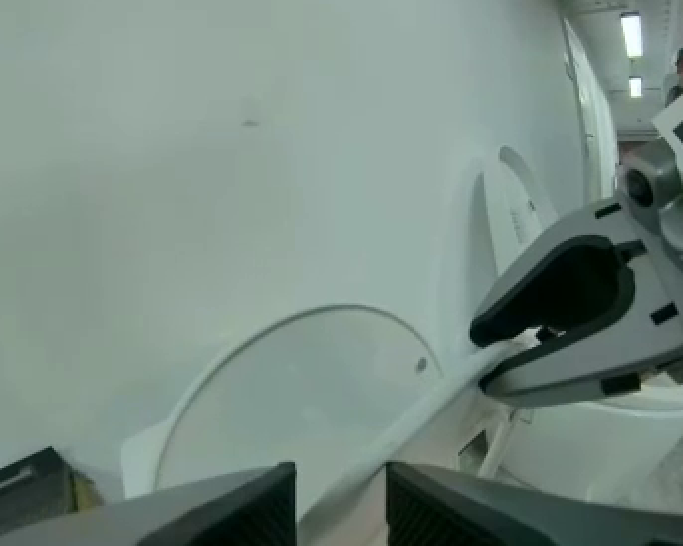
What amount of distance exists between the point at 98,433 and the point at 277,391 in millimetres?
311

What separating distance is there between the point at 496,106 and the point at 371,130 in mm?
687

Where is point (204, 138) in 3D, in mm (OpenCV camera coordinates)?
(-191, -194, 393)

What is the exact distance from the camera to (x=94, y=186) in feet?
1.013

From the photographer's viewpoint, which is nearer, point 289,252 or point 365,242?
point 289,252

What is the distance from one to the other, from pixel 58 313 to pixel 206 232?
220mm

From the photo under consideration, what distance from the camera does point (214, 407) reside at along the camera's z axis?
7.62 inches

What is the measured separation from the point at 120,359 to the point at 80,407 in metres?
0.087

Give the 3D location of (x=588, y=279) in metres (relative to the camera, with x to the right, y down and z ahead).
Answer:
(0.149, 0.000, 0.153)

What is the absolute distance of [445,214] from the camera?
758mm

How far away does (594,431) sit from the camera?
0.580m

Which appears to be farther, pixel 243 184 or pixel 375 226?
pixel 375 226

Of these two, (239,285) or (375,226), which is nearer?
(239,285)

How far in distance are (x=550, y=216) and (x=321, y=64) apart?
880 mm

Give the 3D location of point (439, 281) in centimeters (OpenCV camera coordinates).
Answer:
(25.0, 2.0, 75.2)

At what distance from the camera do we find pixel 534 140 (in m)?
1.218

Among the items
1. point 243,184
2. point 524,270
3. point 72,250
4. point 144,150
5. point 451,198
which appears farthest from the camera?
point 451,198

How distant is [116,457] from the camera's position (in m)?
0.313

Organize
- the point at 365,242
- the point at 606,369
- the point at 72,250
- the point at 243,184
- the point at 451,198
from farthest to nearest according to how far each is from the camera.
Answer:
the point at 451,198 > the point at 365,242 > the point at 243,184 > the point at 72,250 > the point at 606,369

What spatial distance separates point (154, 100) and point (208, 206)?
165mm

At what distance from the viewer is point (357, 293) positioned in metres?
0.579

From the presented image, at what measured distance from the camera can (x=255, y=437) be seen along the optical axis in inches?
8.27

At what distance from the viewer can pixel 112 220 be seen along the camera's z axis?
325 mm
